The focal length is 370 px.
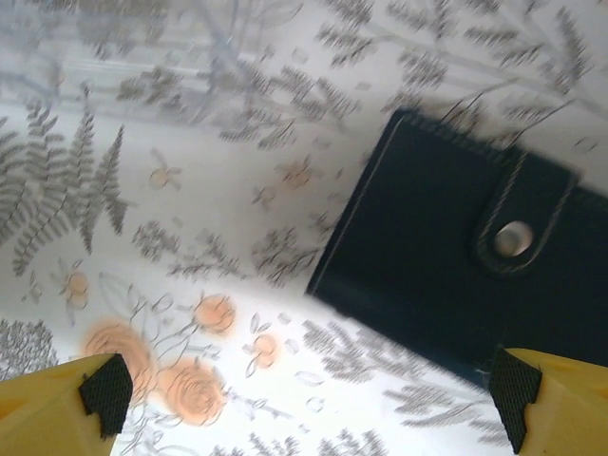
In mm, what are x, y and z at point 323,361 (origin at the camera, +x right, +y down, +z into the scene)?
(7, 55, 153)

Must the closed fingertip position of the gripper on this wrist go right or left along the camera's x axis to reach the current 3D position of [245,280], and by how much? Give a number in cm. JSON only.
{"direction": "left", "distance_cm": 2.7}

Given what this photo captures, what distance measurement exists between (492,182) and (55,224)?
193mm

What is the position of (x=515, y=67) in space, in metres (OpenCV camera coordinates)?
(0.076, -0.058, 0.134)

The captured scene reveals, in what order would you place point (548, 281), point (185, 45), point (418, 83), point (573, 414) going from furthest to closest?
point (185, 45) → point (418, 83) → point (548, 281) → point (573, 414)

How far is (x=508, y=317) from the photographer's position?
11.9cm

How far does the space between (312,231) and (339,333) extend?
43 millimetres

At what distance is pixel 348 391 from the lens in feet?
0.50

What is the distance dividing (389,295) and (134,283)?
117 mm

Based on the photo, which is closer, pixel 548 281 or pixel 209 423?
pixel 548 281

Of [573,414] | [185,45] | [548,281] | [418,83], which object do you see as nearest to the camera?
[573,414]

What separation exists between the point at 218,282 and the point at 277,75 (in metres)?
0.09

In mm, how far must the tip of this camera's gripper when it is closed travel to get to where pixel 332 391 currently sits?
68

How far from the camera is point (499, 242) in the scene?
0.388 ft

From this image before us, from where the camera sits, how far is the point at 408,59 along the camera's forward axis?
142 mm

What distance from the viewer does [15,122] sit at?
0.601ft

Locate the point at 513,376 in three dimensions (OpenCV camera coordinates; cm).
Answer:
(4.8, 3.4, 8.5)

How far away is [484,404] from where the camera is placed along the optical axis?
5.51 inches

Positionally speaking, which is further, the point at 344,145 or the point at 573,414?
the point at 344,145

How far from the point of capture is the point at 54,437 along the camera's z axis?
68mm

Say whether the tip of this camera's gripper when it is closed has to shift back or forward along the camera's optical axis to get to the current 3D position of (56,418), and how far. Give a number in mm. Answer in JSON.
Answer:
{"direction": "back", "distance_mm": 25}

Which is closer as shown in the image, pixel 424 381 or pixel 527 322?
pixel 527 322

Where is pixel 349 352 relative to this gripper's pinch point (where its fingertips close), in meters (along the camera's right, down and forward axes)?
(0.016, 0.015, 0.057)

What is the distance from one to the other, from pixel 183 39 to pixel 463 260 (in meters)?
0.15

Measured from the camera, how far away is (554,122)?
0.13 meters

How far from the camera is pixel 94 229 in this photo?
175mm
